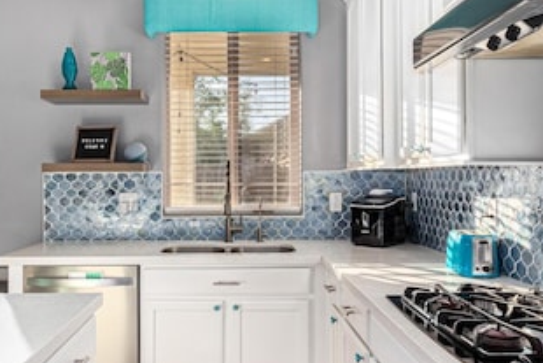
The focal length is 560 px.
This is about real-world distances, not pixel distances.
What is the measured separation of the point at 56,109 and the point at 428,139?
2.29 m

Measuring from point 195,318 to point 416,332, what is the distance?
1.62 metres

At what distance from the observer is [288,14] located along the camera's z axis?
341 centimetres

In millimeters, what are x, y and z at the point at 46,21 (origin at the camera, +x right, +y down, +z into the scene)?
(-1400, -989, 3397)

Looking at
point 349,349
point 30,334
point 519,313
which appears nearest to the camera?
point 30,334

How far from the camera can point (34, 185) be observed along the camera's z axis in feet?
11.2

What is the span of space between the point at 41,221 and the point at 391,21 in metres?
2.35

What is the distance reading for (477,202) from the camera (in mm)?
2487

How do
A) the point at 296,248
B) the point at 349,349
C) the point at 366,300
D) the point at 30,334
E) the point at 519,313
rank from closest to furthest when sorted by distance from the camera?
the point at 30,334 < the point at 519,313 < the point at 366,300 < the point at 349,349 < the point at 296,248

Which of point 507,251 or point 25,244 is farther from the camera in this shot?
point 25,244

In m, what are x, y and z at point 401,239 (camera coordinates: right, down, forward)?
(0.72, 0.32, 3.20)

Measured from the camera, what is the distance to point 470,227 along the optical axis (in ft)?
8.39

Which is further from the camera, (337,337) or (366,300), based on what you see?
(337,337)

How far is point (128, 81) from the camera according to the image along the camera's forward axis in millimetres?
3333

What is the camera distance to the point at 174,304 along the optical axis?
2.85 m

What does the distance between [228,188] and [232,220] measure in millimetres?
199

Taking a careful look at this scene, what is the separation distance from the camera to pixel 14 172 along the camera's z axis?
3396 millimetres

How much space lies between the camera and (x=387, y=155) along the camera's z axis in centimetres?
266

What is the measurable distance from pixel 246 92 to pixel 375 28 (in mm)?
988

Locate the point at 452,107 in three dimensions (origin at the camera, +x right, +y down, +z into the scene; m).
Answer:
(0.61, -0.25, 1.96)

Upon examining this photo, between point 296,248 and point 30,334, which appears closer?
point 30,334

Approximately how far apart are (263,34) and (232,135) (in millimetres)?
664

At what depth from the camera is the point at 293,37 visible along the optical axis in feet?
11.6
